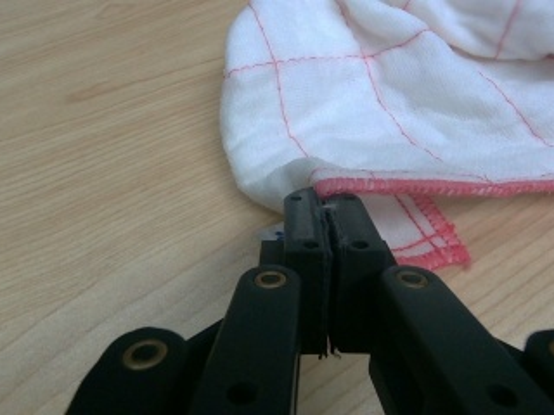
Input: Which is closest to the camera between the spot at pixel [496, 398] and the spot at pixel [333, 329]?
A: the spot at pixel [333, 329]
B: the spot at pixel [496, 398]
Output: B
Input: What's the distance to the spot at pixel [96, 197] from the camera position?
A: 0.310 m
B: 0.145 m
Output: B
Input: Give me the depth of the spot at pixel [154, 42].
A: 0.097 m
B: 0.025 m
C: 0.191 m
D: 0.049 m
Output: C
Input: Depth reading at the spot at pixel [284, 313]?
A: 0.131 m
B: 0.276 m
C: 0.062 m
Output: C
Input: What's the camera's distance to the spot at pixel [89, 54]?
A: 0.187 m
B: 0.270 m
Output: A
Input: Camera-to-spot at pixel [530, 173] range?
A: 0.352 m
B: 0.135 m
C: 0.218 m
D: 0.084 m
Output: B
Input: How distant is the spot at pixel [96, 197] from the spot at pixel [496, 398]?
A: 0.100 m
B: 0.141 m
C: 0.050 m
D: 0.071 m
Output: B
